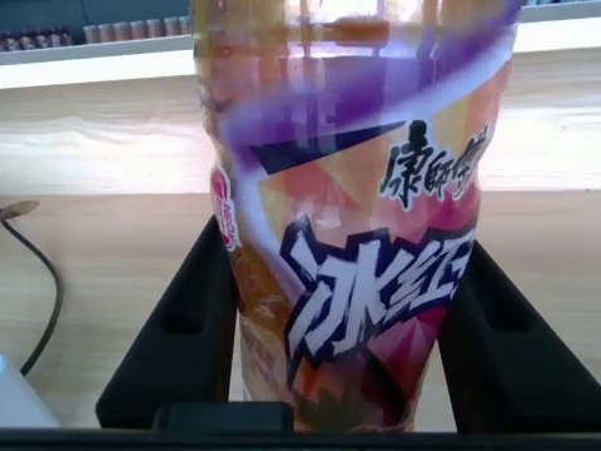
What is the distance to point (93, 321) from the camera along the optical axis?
0.305 m

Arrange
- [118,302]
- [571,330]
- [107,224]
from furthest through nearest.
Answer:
[107,224]
[118,302]
[571,330]

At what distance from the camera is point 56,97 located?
16.03 inches

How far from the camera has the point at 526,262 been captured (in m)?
0.301

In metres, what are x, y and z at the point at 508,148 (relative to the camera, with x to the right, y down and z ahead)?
(0.186, -0.068, 0.361)

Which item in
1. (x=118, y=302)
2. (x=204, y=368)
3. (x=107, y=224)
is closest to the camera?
(x=204, y=368)

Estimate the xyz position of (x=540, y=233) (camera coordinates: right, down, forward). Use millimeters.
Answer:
(193, 7, 326)

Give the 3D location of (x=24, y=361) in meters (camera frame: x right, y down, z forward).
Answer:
(-0.190, 0.094, 0.279)

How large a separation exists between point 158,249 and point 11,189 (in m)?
0.276

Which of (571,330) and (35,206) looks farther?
(35,206)

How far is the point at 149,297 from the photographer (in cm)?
32.1

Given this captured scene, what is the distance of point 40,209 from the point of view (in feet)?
1.524

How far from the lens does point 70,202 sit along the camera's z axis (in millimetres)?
468

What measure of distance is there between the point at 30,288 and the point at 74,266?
1.48 inches

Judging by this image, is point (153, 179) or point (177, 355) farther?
point (153, 179)

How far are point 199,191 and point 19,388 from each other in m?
0.274

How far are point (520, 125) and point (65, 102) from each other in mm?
431

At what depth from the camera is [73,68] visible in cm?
33.6

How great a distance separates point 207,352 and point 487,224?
0.323 meters

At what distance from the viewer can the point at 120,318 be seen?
11.99 inches

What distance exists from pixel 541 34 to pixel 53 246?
442mm

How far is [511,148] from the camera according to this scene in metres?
0.360

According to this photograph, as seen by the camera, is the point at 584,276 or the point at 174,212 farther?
the point at 174,212
